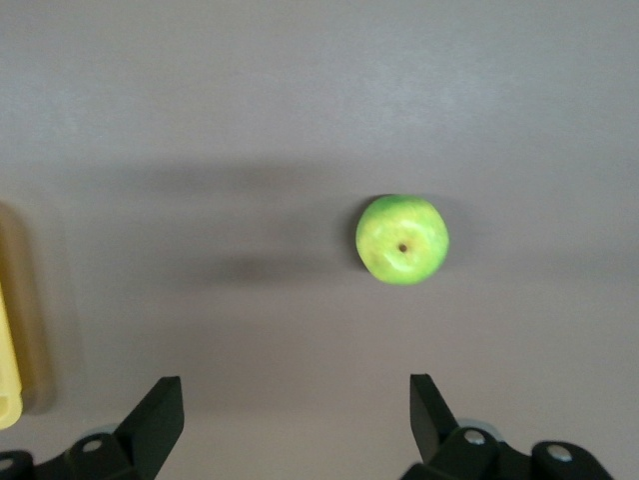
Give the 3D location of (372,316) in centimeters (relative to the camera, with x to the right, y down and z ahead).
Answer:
(5.4, 8.0, 41.3)

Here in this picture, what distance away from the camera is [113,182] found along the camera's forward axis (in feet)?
1.26

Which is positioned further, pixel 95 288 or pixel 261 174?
pixel 95 288

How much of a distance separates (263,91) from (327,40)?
73 millimetres

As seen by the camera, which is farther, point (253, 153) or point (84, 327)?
point (84, 327)

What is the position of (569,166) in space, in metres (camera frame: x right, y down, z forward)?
(0.234, -0.071, 0.362)

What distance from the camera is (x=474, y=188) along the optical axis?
1.219 feet

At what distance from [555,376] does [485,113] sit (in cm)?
29.7

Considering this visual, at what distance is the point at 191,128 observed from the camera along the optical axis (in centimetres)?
36.6

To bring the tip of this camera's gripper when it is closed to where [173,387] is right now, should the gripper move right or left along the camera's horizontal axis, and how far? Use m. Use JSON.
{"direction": "left", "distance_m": 0.043}

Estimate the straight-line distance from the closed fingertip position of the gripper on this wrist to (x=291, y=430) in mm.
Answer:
339

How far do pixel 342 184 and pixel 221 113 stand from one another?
0.13m

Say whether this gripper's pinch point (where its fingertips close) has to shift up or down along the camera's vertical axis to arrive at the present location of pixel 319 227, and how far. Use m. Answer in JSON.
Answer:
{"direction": "up", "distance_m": 0.074}

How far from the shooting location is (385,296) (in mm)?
406

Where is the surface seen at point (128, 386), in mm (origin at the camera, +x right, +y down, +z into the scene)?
(-227, 170, 450)

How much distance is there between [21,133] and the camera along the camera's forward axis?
14.70 inches

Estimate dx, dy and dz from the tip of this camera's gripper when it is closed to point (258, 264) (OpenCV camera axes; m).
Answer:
(-0.055, -0.036, 0.238)

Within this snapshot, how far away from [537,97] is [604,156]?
8.7 centimetres

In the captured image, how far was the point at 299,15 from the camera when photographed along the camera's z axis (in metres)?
0.34

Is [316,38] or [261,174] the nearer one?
[316,38]

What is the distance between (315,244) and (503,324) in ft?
0.72

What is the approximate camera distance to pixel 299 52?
13.55 inches

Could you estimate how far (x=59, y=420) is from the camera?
468 mm

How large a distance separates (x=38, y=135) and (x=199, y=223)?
0.575ft

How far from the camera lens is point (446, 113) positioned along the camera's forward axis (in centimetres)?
35.3

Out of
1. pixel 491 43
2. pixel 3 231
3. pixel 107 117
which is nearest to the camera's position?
pixel 491 43

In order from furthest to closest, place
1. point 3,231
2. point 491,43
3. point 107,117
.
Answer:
point 3,231, point 107,117, point 491,43
